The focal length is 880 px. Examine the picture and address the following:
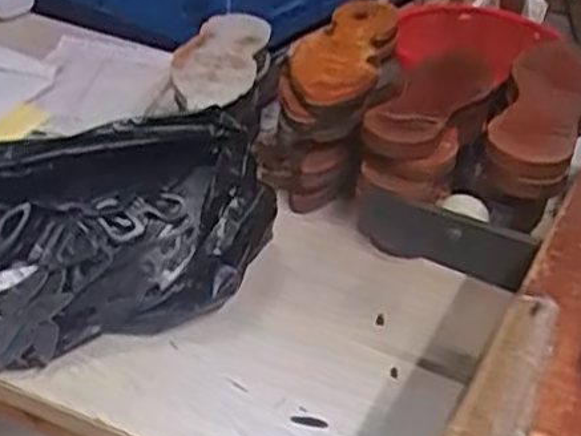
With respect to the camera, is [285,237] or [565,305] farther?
[285,237]

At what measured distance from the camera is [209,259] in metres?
0.840

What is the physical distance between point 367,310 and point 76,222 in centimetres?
30.6

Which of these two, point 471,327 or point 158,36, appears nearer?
point 471,327

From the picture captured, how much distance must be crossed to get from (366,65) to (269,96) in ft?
0.767

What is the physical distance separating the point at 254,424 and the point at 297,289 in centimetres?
21.2

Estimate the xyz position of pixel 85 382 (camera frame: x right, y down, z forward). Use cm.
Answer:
(-18.5, 14.8, 80.3)

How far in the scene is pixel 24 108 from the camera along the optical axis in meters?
1.224

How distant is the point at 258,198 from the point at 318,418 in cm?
22.0

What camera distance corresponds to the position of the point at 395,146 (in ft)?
3.107

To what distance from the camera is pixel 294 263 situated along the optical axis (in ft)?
3.289

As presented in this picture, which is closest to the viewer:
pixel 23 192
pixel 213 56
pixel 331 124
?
pixel 23 192

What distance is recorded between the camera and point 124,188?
86.1cm

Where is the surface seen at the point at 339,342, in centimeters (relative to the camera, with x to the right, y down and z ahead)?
(4.9, 12.4, 87.8)

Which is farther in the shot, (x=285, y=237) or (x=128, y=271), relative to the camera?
(x=285, y=237)

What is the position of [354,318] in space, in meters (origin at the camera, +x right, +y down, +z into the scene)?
(0.065, 0.103, 0.905)

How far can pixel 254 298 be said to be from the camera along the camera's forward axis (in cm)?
95.2

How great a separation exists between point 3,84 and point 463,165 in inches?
26.07

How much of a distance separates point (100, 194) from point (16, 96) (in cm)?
46.2

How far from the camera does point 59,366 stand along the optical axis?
816mm

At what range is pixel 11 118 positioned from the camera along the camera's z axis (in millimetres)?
1222

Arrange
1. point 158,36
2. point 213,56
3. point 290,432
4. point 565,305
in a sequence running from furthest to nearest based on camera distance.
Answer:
point 158,36, point 213,56, point 290,432, point 565,305

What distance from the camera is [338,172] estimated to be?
1.025 m
